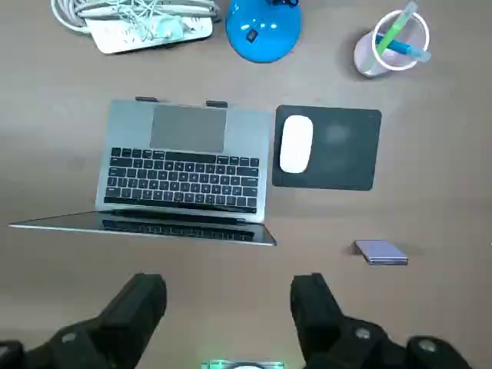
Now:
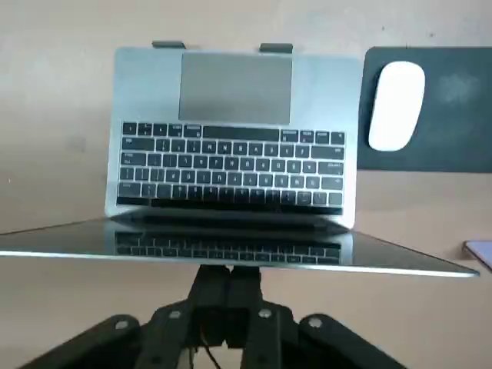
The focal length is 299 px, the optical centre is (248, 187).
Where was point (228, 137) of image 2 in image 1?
[182, 160]
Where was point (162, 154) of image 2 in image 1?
[137, 169]
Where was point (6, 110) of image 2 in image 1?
[27, 137]
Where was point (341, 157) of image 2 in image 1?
[256, 175]
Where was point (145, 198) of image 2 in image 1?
[123, 198]
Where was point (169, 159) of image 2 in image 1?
[141, 173]
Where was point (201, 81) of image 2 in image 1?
[165, 123]
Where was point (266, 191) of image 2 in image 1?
[205, 195]
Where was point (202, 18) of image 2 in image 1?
[169, 83]
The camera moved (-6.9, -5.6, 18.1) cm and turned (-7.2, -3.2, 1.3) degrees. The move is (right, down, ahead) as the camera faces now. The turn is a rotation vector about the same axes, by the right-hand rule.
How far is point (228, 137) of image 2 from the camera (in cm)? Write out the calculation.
Same point in image 1: (182, 160)
Lens distortion: small
Without the rotation = (182, 160) rotated by (7.2, 3.2, -1.3) degrees = (197, 123)
Disparity in x = 197 - 228 = -31 px
Pixels from centre = 197 - 248 = -51 px
Depth = (focal length · move right - pixels from centre · move ahead) / disparity = (299 · (-6.9) - (-51) · 18.1) / (-31) = (-2063.1 - (-923.1)) / (-31) = -1140 / (-31) = 36.8 cm
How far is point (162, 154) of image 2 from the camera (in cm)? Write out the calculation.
Same point in image 1: (137, 169)
Lens distortion: small
Without the rotation = (137, 169) rotated by (7.2, 3.2, -1.3) degrees = (153, 134)
Disparity in y = 134 - 154 = -20 px
Pixels from centre = 134 - 187 = -53 px
Depth = (focal length · move down - pixels from centre · move ahead) / disparity = (299 · (-5.6) - (-53) · 18.1) / (-20) = (-1674.4 - (-959.3)) / (-20) = -715.1 / (-20) = 35.8 cm
